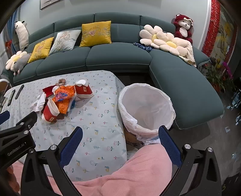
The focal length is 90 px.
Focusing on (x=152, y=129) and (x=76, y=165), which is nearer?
(x=76, y=165)

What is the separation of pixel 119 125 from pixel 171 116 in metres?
0.221

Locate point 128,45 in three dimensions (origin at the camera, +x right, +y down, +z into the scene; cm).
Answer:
(9.3, -68.9, 101.1)

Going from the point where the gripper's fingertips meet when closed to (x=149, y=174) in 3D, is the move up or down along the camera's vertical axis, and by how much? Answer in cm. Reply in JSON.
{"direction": "down", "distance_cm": 14.1}

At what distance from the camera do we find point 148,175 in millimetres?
164

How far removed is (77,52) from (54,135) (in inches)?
37.88

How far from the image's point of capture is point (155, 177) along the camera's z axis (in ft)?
0.509

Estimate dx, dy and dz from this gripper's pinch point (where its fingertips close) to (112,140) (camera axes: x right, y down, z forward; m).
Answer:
(-0.032, 0.096, 0.170)

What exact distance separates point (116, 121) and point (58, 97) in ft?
0.870

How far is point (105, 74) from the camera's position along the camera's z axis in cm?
53.8

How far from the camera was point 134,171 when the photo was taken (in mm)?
188

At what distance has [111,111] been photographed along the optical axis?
375 millimetres

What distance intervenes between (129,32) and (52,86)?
126.0 cm

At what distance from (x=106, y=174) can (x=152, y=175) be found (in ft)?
0.470

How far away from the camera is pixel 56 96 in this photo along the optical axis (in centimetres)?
32.9

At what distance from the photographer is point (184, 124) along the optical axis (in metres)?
0.470

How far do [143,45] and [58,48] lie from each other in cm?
117.7

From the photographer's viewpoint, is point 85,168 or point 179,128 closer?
point 85,168

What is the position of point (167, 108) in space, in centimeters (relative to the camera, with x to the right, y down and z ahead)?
(21.9, 3.4, 40.9)

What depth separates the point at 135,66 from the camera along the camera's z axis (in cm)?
94.1

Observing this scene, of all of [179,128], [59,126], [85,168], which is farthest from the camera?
[179,128]

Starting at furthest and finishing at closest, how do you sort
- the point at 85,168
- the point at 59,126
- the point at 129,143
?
the point at 129,143 > the point at 59,126 > the point at 85,168

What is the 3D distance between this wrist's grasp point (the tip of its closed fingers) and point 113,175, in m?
0.164

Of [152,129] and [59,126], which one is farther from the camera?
[152,129]

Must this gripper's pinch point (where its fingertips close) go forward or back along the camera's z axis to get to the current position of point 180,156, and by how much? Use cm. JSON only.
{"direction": "back", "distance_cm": 7.2}

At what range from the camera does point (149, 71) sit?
3.118 feet

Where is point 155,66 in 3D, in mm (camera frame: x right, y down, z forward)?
(339, -341, 817)
